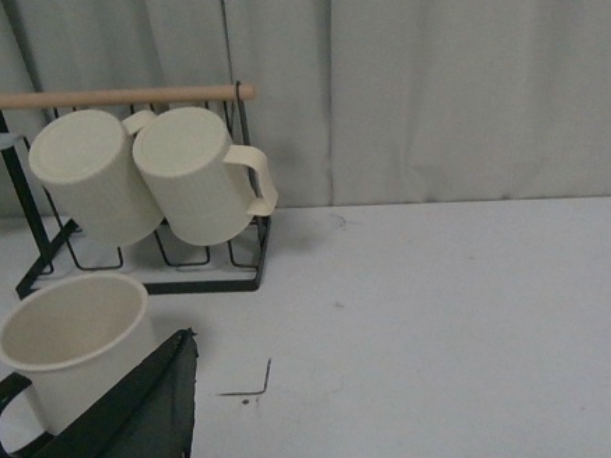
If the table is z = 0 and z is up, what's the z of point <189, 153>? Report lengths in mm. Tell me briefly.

Measured up from the table, point <189, 153> is at 156 mm.

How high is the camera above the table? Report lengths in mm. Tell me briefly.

The lens's height over the table is 335 mm.

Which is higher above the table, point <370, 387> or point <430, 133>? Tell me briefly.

Of point <370, 387> and point <430, 133>, point <430, 133> is higher.

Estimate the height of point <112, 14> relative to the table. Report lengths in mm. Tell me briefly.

Relative to the table, the height of point <112, 14> is 235 mm.

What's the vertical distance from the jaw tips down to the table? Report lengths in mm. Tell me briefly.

The fingertips are 264 mm off the table.

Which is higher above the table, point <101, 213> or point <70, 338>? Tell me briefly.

Of point <101, 213> and point <70, 338>, point <101, 213> is higher.

